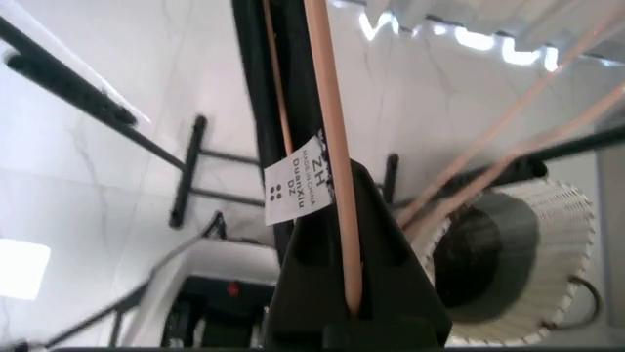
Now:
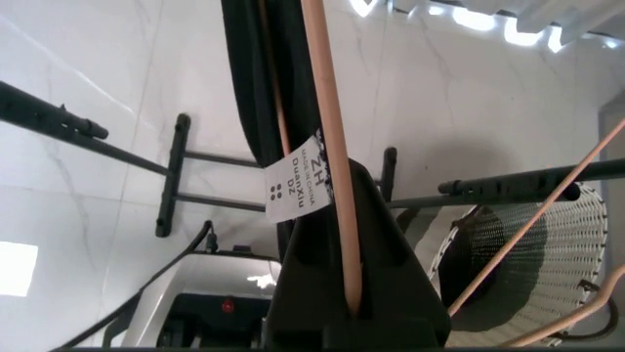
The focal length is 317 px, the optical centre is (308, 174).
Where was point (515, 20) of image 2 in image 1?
[512, 40]
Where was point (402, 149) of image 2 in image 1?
[404, 156]
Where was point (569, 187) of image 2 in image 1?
[538, 166]
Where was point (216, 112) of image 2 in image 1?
[231, 116]
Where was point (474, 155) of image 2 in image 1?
[473, 165]
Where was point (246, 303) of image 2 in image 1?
[250, 288]
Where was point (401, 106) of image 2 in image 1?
[404, 116]
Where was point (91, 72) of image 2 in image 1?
[120, 76]
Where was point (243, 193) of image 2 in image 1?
[252, 191]
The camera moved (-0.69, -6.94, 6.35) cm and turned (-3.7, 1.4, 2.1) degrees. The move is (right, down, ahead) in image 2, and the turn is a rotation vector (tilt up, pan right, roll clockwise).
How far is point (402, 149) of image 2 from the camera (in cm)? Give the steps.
Match in image 1: (404, 156)
Lens distortion: small
Corrected for the turn = (404, 156) rotated by (3.7, -1.4, -2.1) degrees = (395, 132)
Shift in y = 132 - 149 = -17 px
Pixels from centre = 132 - 174 = -42 px
Depth = (focal length * move down - pixels from centre * move ahead) / shift = (317 * (-6.94) - (-42) * 6.35) / (-17) = (-2199.98 - (-266.7)) / (-17) = -1933.28 / (-17) = 113.7 cm
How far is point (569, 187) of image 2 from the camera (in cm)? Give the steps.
Match in image 1: (538, 166)
Lens distortion: too large to triangulate
Depth by eye: about 37.3 cm
